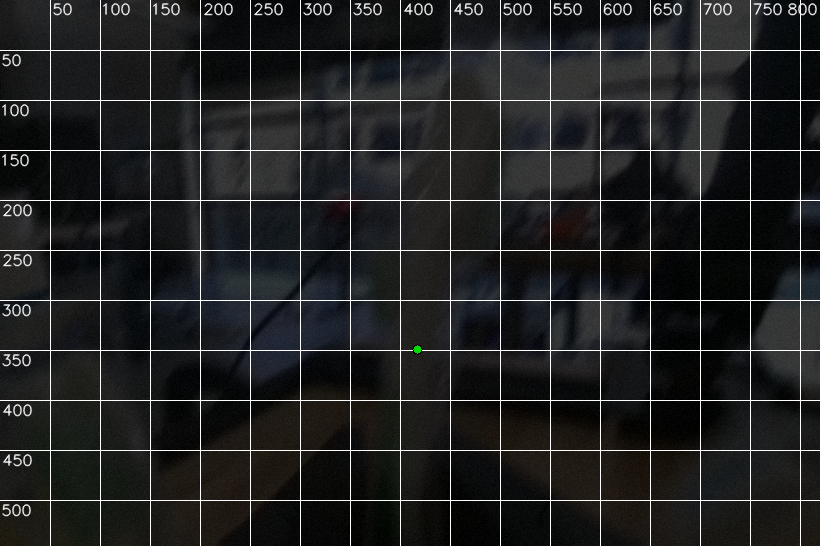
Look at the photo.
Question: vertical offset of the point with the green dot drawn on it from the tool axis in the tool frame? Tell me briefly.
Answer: Roughly 21 mm up.

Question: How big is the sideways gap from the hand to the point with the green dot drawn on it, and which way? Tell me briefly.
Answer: It comes to 2 mm to the right.

